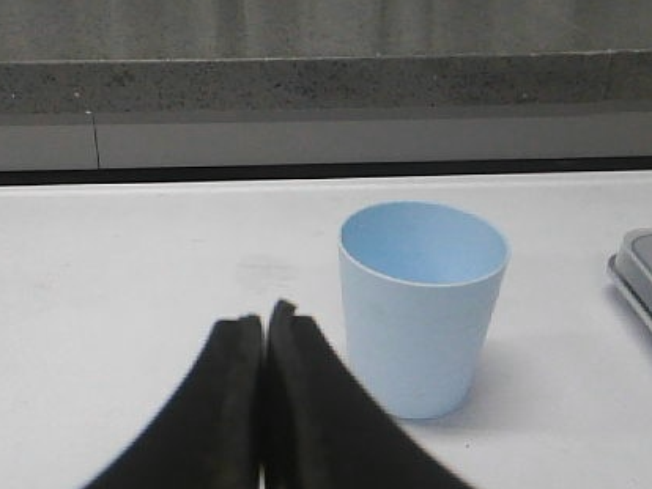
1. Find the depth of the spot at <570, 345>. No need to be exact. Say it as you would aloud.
four hundred twenty-two millimetres
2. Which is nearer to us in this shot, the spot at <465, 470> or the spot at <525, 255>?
the spot at <465, 470>
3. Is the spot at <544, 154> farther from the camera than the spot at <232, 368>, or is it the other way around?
the spot at <544, 154>
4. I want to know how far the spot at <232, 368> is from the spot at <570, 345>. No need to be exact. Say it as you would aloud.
three hundred fifty-seven millimetres
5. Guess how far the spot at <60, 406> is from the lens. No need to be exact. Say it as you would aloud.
three hundred sixty-one millimetres
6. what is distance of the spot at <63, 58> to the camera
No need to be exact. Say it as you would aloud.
five hundred eleven millimetres
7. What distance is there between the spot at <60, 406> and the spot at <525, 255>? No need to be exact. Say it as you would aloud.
two hundred ninety-one millimetres
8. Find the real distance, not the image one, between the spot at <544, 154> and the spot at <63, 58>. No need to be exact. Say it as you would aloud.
three hundred sixty millimetres
